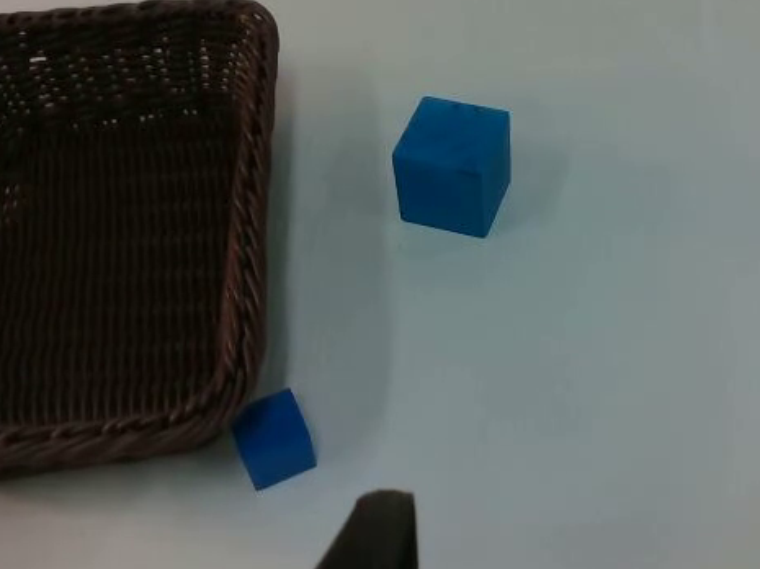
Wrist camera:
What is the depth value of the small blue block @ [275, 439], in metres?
0.424 metres
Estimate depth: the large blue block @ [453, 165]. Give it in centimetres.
49.5 centimetres
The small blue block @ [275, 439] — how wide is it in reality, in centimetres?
3.0 centimetres
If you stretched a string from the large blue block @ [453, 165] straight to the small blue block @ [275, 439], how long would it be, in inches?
6.4 inches
